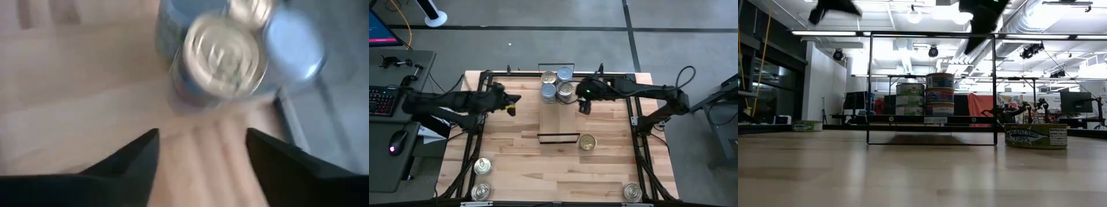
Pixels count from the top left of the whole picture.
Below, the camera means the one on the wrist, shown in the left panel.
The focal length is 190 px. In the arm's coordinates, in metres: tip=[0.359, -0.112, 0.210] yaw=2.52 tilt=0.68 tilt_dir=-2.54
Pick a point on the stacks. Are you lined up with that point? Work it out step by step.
Stacks: at (222, 55)
Going straight down, the gripper lands at: (163, 147)
Error right in the picture ~ 0.038 m
Error up in the picture ~ 0.086 m
Picture right, in the arm's axes = (cos(yaw), sin(yaw)) = (cos(2.52), sin(2.52)) = (-0.813, 0.582)
Picture up, in the arm's axes = (-sin(yaw), cos(yaw)) = (-0.582, -0.813)
Move = error right * picture right + error up * picture up = 0.038 * (-0.813, 0.582) + 0.086 * (-0.582, -0.813) = (-0.081, -0.048) m
Goal = tip + move = (0.359, -0.112) + (-0.081, -0.048) = (0.278, -0.160) m
Length of the move = sqrt((-0.081)**2 + (-0.048)**2) = 0.094 m
Lined up (within 0.02 m)? 0.094 >= 0.02, so no
